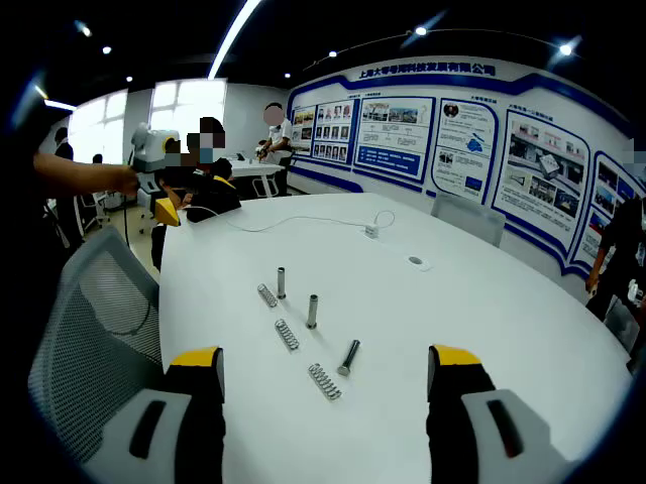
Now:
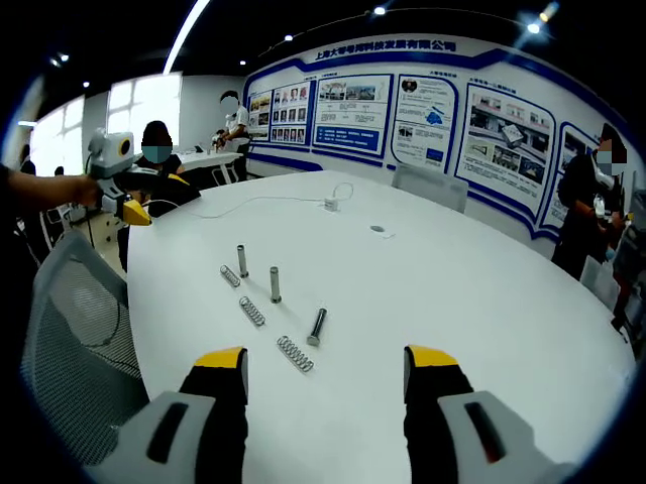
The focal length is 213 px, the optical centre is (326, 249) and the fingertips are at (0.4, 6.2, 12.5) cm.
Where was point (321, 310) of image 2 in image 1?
[355, 341]
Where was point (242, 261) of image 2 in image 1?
[281, 283]
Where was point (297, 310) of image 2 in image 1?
[331, 338]
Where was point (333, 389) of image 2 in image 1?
[357, 419]
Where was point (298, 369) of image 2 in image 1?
[326, 397]
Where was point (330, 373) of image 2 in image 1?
[357, 403]
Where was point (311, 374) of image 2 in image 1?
[338, 402]
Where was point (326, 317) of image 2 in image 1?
[359, 348]
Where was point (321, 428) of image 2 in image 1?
[340, 453]
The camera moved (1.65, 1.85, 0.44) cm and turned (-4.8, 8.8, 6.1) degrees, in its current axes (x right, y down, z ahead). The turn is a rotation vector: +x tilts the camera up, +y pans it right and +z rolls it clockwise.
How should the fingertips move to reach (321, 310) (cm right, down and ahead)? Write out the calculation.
In image 1: (355, 341)
Lens distortion: small
With the camera's turn undone = (355, 341) rotated by (4.8, -8.8, -6.1) degrees = (330, 318)
Shift in x = 330 - 321 = 9 px, too small to triangulate
Depth by eye: about 28.7 cm
Right of the camera: about -0.7 cm
Down from the camera: about 8.5 cm
From the fingertips = (right, down, depth) - fingertips = (-0.7, 8.5, 28.7) - (0.4, 6.2, 12.5) = (-1.1, 2.3, 16.2) cm
Between the fingers? no
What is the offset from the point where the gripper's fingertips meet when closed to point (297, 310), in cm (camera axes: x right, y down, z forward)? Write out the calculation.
In image 1: (331, 338)
Lens distortion: too large to triangulate
Depth by eye: about 29.5 cm
Right of the camera: about -4.2 cm
Down from the camera: about 8.8 cm
From the fingertips = (right, down, depth) - fingertips = (-4.2, 8.8, 29.5) - (0.4, 6.2, 12.5) = (-4.6, 2.6, 17.0) cm
Between the fingers? no
